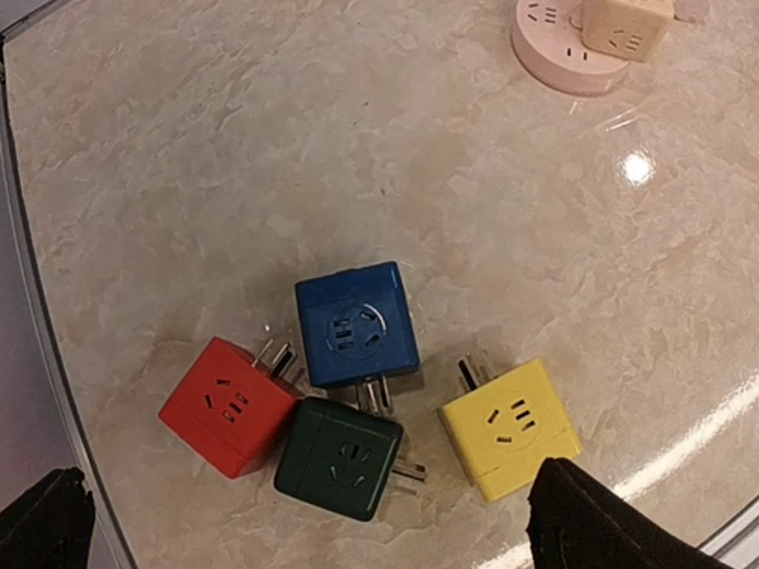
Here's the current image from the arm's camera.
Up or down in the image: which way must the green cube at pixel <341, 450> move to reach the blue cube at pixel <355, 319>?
up
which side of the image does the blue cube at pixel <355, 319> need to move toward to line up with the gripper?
left
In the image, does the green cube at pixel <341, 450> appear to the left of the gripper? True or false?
false
